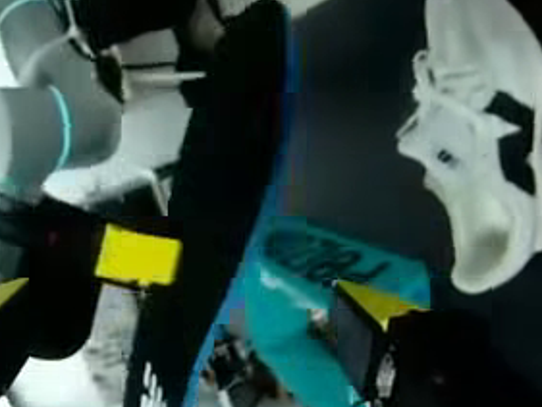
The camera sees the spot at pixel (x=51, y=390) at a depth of 304.2 cm.
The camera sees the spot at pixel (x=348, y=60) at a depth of 54.9 cm.
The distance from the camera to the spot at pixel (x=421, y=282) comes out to 55.0 cm.
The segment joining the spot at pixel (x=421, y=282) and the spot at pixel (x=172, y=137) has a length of 283.0 cm.
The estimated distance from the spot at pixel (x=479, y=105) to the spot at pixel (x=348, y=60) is 27.8 cm.
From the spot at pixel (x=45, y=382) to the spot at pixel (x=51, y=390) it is 10.3 cm.
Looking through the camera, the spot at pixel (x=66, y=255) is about 23.1 cm away.
